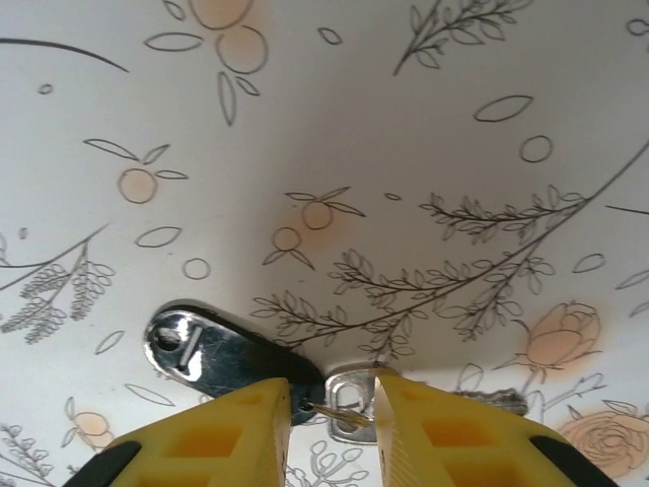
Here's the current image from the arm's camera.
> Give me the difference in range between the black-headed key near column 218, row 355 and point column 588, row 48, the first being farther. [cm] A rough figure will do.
The gap is 3 cm.
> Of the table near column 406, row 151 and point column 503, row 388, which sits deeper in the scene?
Point column 503, row 388, by depth.
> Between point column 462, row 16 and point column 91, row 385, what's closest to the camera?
Point column 462, row 16, it seems.
